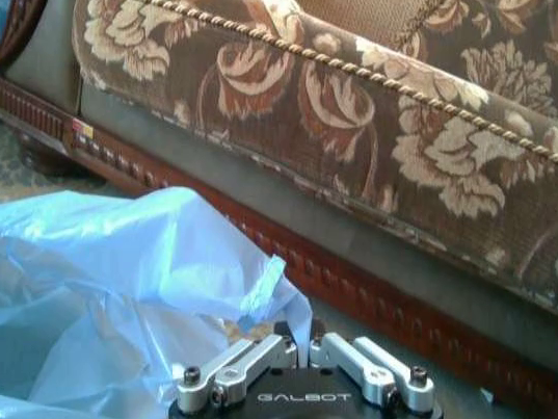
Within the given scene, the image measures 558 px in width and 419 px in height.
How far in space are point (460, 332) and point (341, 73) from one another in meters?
0.462

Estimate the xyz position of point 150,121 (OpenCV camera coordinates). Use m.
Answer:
(-0.287, -0.147, 0.750)

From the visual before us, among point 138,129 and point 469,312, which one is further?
point 138,129

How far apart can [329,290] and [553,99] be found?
0.893 m

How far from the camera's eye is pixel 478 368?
690 mm

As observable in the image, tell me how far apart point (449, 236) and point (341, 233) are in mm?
209

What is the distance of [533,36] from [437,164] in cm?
82.3

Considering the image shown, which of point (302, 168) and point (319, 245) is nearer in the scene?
point (302, 168)

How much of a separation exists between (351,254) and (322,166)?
19.2 centimetres

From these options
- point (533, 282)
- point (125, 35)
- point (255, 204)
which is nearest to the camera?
point (533, 282)

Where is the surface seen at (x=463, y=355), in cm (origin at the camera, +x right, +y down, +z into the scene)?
(38.0, 22.5, 69.3)

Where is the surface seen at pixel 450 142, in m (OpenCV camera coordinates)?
(0.278, -0.081, 0.553)

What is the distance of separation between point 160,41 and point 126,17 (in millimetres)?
76

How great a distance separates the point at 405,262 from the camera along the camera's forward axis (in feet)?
2.241

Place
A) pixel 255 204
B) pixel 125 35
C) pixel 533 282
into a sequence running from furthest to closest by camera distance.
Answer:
pixel 255 204 → pixel 125 35 → pixel 533 282

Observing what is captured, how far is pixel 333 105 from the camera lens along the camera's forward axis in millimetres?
577

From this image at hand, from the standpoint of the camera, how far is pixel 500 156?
0.544 metres

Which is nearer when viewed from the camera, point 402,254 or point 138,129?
point 402,254

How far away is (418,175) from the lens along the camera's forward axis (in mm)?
563

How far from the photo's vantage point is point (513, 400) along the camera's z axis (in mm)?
689

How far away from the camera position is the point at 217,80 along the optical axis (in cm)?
61.0

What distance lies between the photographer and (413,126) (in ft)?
1.837

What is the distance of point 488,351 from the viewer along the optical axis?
68.2 cm
